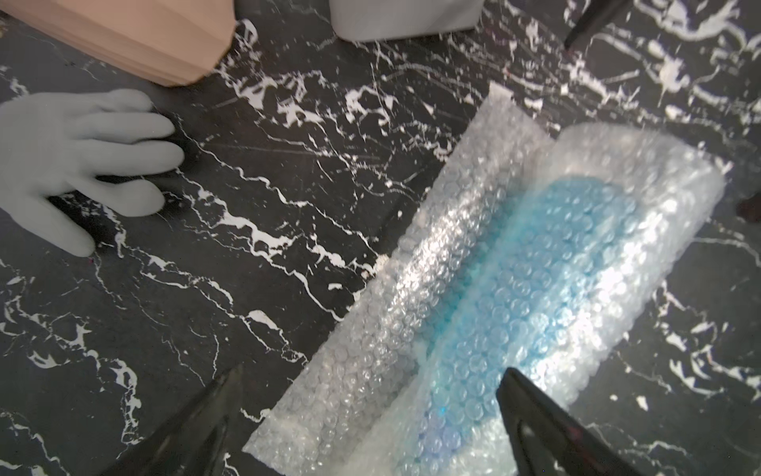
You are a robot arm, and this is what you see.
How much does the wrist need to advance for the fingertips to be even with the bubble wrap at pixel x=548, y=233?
That'd be 0.082 m.
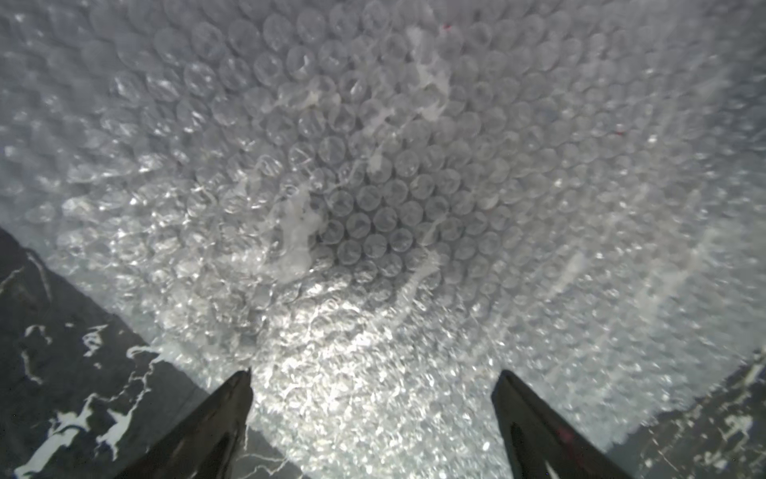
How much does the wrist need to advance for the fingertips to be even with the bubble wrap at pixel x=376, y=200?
That'd be 0.039 m.
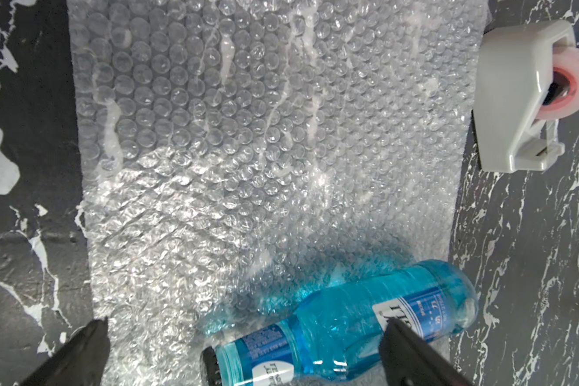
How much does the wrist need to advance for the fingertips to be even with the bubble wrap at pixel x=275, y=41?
That'd be 0.131 m.
